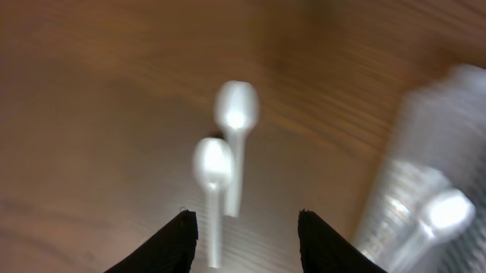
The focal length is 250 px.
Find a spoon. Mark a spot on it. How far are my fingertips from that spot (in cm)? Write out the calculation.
Where the fingertips would meet: at (242, 224), depth ≈ 9.5 cm
Spoon: at (237, 101), depth ≈ 30.5 cm
Forward = object depth − fingertip depth = 30.5 − 9.5 = 21.0 cm
Right of the fingertips ≈ -0.8 cm
Down from the fingertips ≈ -7.8 cm
Distance = √(forward² + right² + down²) = √(21.0² + (-0.8)² + (-7.8)²) = 22.4 cm
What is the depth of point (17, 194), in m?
0.31
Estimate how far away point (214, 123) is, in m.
0.31
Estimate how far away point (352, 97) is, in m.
0.31
